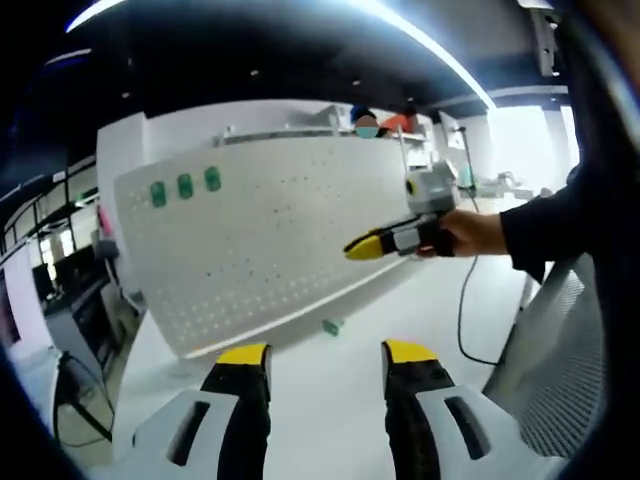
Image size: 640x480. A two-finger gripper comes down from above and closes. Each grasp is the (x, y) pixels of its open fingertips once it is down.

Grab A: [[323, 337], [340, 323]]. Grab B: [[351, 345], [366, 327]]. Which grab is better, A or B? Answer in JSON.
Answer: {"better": "A", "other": "misses"}

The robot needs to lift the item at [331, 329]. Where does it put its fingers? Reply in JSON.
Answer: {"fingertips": [[316, 324], [346, 335]]}

